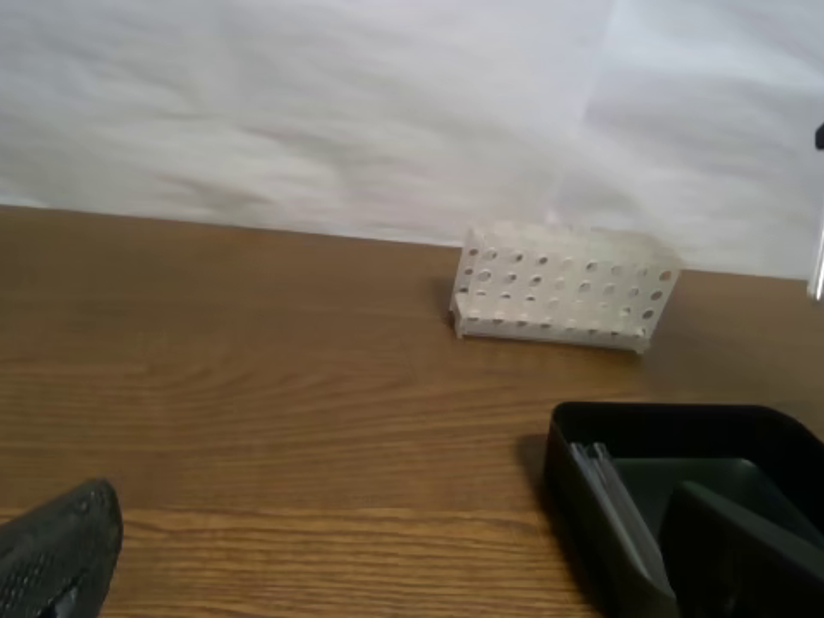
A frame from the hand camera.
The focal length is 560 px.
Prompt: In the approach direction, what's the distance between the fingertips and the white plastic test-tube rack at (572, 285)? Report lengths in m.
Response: About 0.387 meters

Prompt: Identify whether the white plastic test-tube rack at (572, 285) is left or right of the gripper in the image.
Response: Right

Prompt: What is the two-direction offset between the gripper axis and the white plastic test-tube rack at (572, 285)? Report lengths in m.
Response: Right by 0.139 meters, down by 0.126 meters

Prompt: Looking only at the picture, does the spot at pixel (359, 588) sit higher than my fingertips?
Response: No

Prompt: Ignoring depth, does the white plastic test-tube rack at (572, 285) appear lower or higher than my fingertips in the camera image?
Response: Higher

